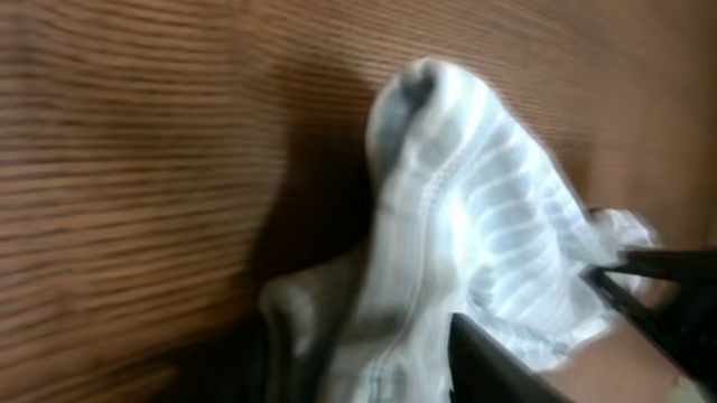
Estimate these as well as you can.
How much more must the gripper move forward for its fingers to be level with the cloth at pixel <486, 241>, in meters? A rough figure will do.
roughly 0.05 m
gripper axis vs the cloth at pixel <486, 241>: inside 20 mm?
no
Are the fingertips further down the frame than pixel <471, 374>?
no
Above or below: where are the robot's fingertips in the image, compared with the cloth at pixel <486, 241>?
below
